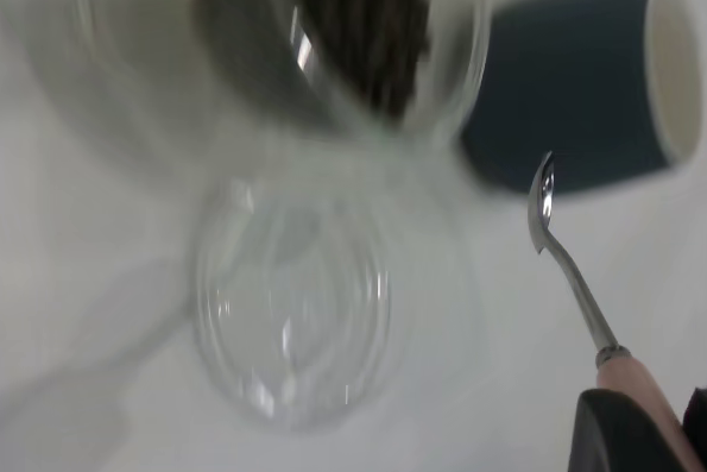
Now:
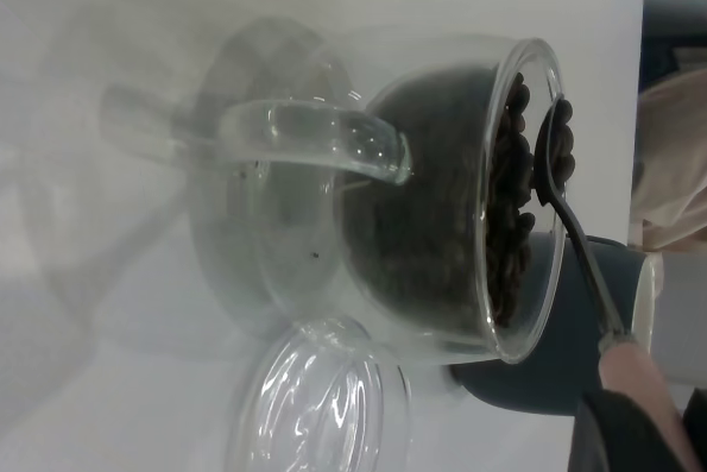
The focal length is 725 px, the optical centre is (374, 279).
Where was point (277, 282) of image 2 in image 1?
[202, 138]
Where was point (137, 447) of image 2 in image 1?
[89, 332]
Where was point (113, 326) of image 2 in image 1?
[8, 229]
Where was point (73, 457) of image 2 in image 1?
[15, 355]
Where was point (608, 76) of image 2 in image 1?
out of view
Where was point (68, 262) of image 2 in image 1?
out of view
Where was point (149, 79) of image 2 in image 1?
out of view
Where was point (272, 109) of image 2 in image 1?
out of view
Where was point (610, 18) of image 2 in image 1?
out of view
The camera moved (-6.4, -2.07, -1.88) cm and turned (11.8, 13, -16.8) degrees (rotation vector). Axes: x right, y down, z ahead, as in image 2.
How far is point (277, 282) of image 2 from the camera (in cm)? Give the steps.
Same point in image 1: (202, 138)
Lens distortion: small
With the camera's turn undone = (202, 138) rotated by (-11.8, -13, 16.8) degrees = (55, 212)
Parallax in x = 55 - 277 = -222 px
Pixels from centre = 55 - 374 = -319 px
Depth = (focal length · move right - pixels from centre · move ahead) / parallax = (725 · (-6.4) - (-319) · (-1.88)) / (-222) = (-4640 - 599.72) / (-222) = -5239.72 / (-222) = 23.6 cm
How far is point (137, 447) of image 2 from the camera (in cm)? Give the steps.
Same point in image 1: (89, 332)
Lens distortion: small
With the camera's turn undone = (89, 332) rotated by (-11.8, -13, 16.8) degrees = (-161, 375)
Parallax in x = -161 - 137 = -298 px
Pixels from centre = -161 - 374 = -535 px
Depth = (focal length · move right - pixels from centre · move ahead) / parallax = (725 · (-6.4) - (-535) · (-1.88)) / (-298) = (-4640 - 1005.8) / (-298) = -5645.8 / (-298) = 18.9 cm
